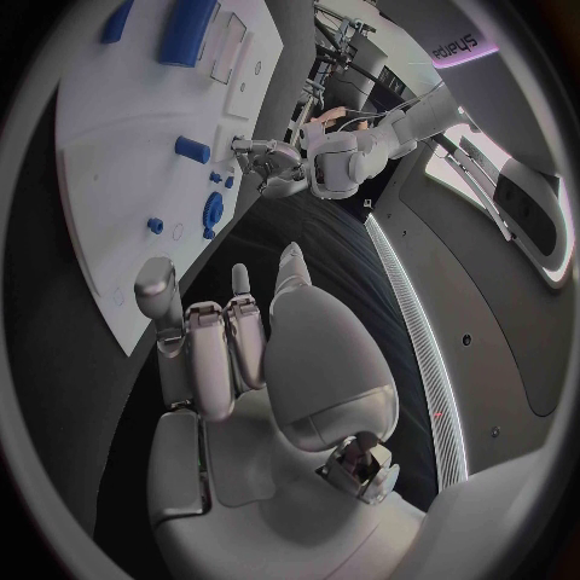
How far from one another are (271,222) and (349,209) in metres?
2.264

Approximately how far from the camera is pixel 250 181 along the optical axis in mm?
478

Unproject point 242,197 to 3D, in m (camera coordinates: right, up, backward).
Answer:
(-0.134, 0.231, -0.467)

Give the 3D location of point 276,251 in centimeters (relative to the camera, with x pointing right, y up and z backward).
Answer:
(-5.8, 19.0, -100.2)

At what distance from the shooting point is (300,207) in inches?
66.12

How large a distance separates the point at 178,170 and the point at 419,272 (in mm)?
1969

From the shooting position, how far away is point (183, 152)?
12.4 cm

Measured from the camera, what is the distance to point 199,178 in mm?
202

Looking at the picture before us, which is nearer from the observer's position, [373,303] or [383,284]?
[373,303]

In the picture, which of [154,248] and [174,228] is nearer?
[154,248]

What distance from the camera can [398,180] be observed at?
2.191 metres

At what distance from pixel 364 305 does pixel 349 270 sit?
1.044 feet

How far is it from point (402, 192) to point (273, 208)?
84.23 inches

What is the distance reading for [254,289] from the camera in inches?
29.89

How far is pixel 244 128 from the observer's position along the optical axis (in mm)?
260

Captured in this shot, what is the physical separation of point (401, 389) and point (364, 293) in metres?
0.663

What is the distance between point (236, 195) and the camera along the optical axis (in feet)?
1.304

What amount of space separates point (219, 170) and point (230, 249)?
23.63 inches

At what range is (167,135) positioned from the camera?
102mm

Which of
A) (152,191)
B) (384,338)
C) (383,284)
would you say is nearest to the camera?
(152,191)

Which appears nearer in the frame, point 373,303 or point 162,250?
point 162,250

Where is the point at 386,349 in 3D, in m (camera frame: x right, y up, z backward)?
(0.674, -0.321, -0.940)

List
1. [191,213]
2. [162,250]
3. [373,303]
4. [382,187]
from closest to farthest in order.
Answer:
1. [162,250]
2. [191,213]
3. [373,303]
4. [382,187]
